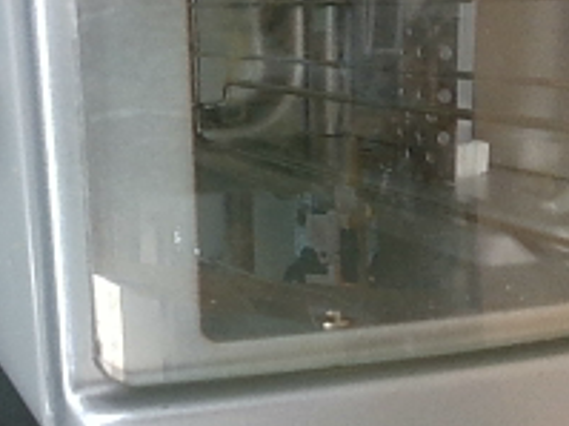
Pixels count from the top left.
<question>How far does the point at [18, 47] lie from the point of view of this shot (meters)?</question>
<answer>0.138 meters or so.</answer>
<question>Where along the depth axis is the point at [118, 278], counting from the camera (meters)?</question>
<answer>About 0.141 meters.</answer>
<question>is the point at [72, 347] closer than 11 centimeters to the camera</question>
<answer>No.</answer>
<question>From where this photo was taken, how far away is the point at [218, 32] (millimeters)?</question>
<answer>I'd estimate 339 millimeters.</answer>
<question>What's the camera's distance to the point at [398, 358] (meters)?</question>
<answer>Looks like 0.158 meters.</answer>
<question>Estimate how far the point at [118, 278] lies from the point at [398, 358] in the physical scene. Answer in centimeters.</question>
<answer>roughly 5.2 centimeters</answer>
